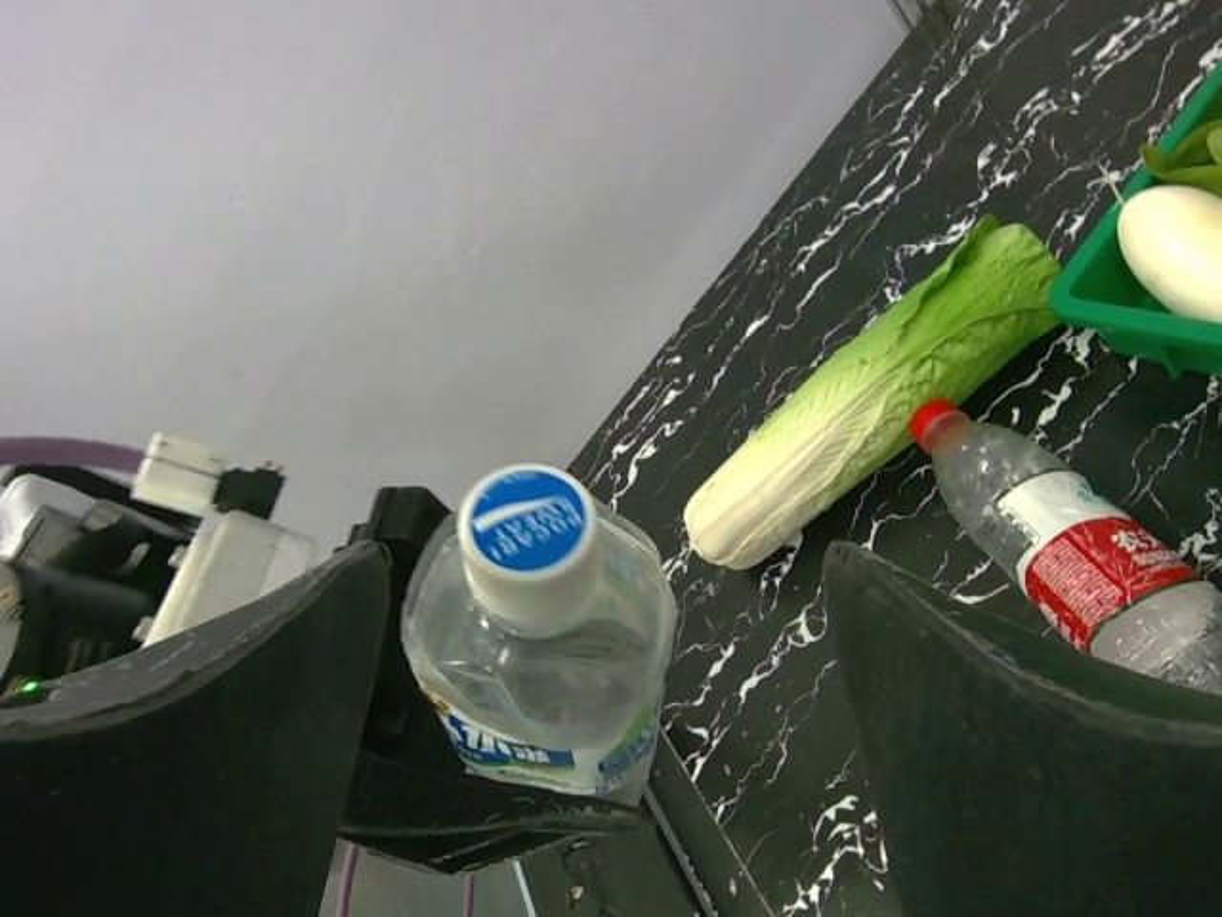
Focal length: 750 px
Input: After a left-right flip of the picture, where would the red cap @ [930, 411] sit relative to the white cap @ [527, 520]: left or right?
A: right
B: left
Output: B
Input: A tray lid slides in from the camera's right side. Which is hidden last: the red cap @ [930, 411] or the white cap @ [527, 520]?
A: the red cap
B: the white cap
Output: B
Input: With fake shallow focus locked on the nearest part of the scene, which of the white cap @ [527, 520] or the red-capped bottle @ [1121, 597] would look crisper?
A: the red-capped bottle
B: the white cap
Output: B
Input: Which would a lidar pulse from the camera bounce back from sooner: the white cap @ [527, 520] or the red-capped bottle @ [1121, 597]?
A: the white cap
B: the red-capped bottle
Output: A
